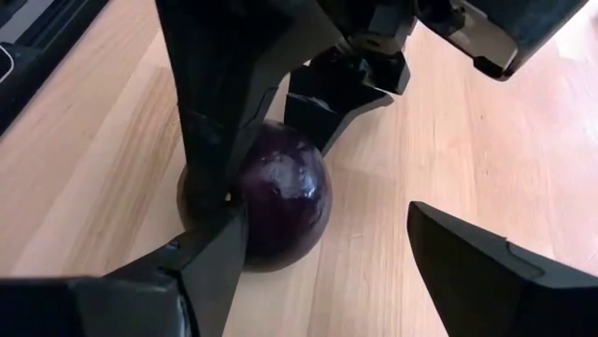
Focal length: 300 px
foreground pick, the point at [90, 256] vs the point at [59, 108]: point at [90, 256]
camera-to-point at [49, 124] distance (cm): 17
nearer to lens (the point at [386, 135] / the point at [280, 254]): point at [280, 254]
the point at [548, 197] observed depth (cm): 20
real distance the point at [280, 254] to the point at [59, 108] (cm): 16
